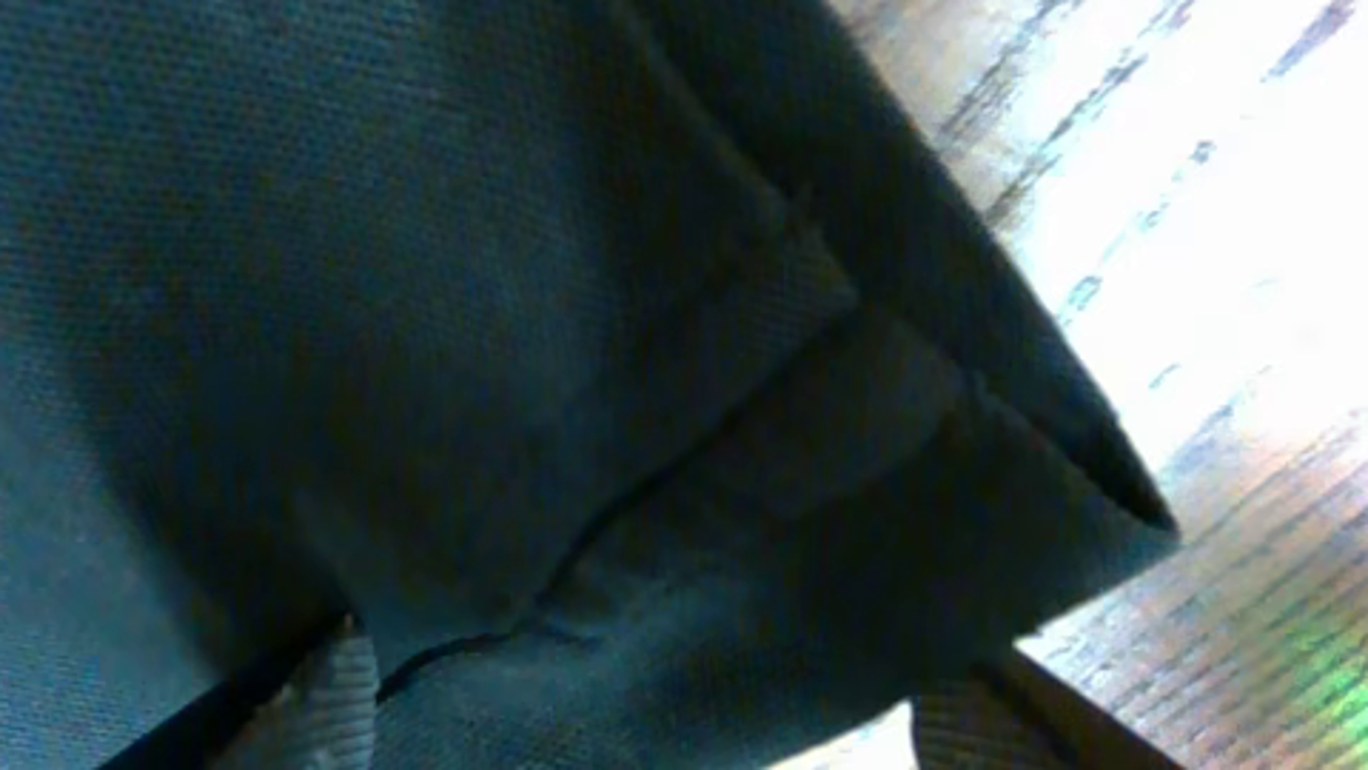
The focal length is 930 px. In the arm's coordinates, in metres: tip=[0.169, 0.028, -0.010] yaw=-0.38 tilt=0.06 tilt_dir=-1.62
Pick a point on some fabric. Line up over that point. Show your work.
Fabric: at (371, 263)
Where the gripper would land: (636, 660)
Error right in the picture ≈ -0.020 m
Error up in the picture ≈ 0.046 m
Picture right, in the arm's axes = (cos(yaw), sin(yaw)) = (cos(-0.38), sin(-0.38)) = (0.929, -0.371)
Picture up, in the arm's axes = (-sin(yaw), cos(yaw)) = (0.371, 0.929)
Move = error right · picture right + error up · picture up = -0.020 · (0.929, -0.371) + 0.046 · (0.371, 0.929) = (-0.002, 0.050) m
Goal = tip + move = (0.169, 0.028) + (-0.002, 0.050) = (0.167, 0.078) m
Length of the move = √((-0.002)² + 0.050²) = 0.050 m
Already lined up (within 0.02 m)? 0.050 ≥ 0.02, so no
